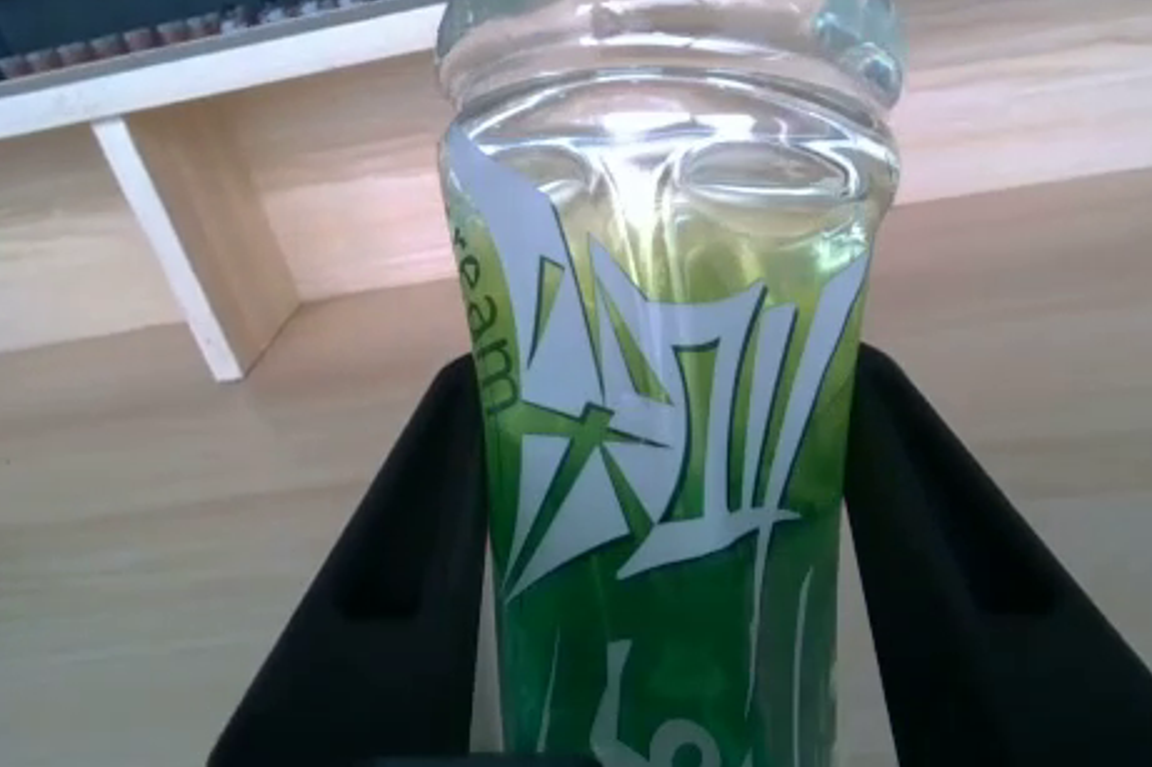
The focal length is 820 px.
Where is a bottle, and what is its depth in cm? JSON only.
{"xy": [668, 81], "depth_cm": 9.0}
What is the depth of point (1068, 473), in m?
0.291
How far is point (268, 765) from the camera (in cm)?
6.3
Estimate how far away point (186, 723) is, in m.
0.261
